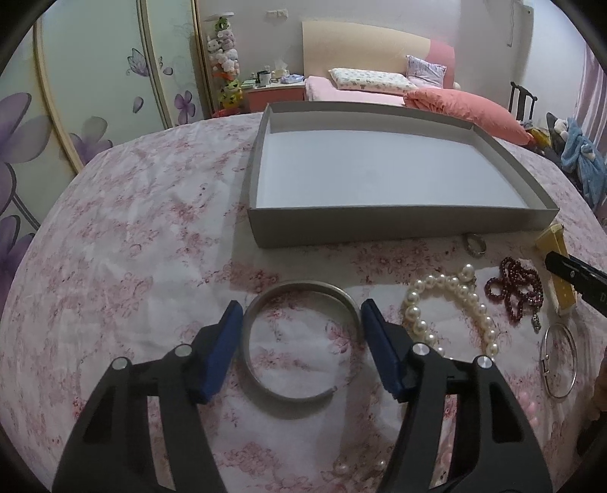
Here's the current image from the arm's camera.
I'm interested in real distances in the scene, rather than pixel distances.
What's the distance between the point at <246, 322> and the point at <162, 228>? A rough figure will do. 11 cm
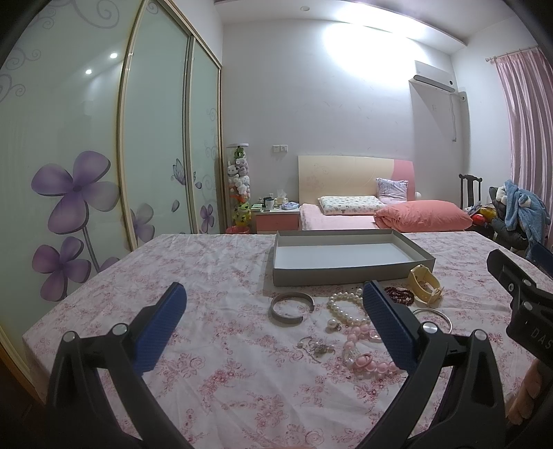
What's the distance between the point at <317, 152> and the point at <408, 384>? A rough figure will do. 246 cm
